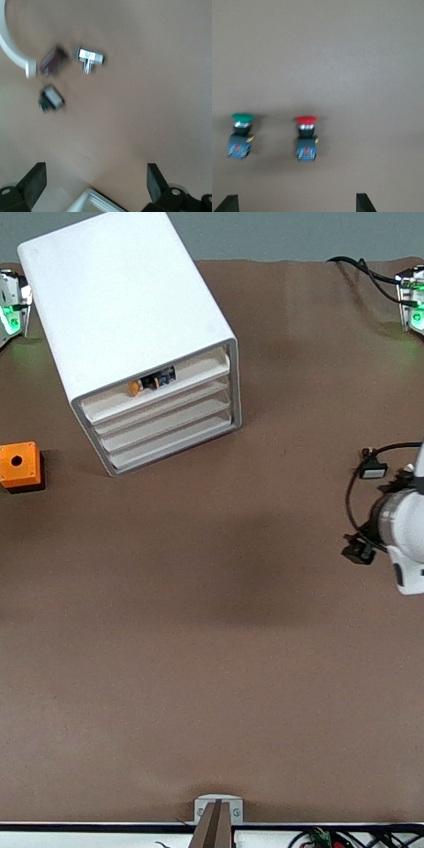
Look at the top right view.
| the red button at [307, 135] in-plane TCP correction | 0.6 centimetres to the right and 1.6 centimetres up |
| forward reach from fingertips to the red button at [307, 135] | 20.6 centimetres |
